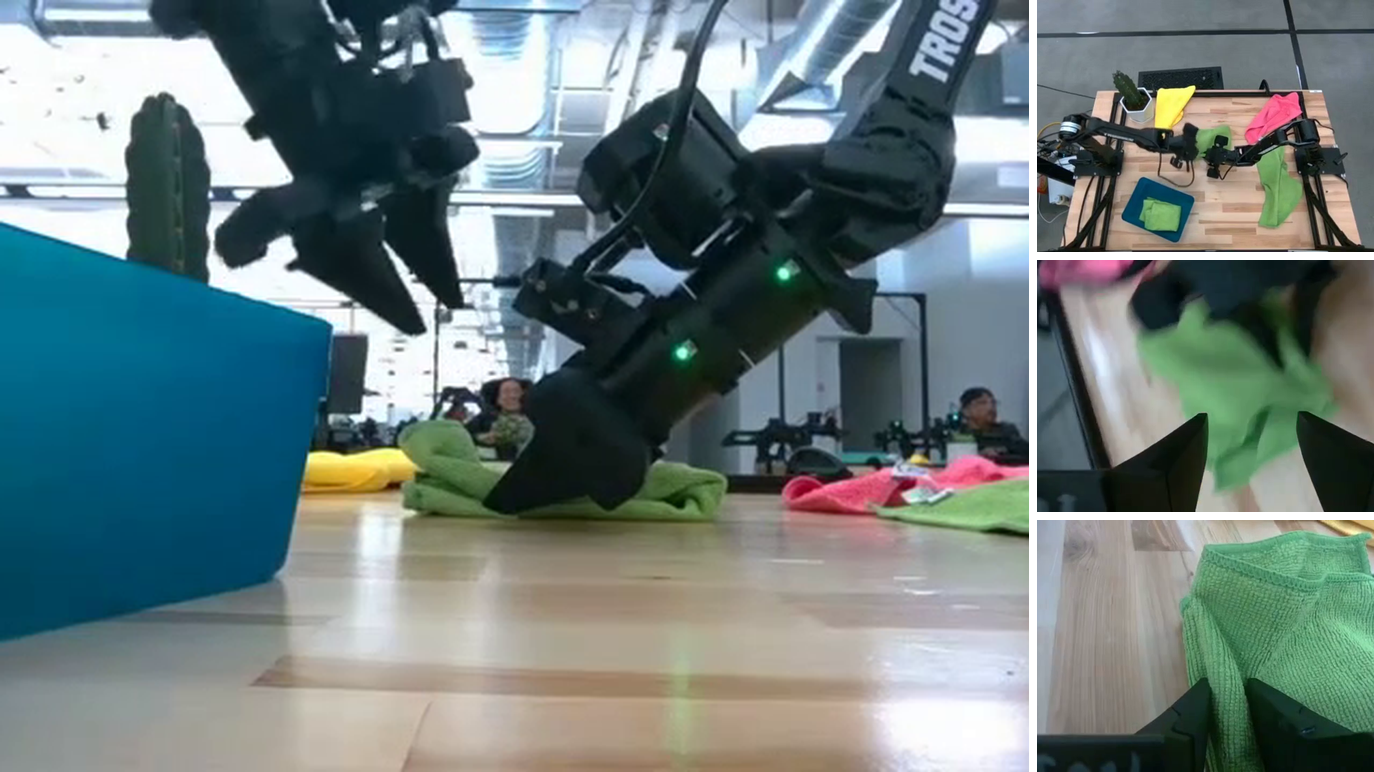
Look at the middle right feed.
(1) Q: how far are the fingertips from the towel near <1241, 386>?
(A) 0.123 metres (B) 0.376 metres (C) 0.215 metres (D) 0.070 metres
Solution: (A)
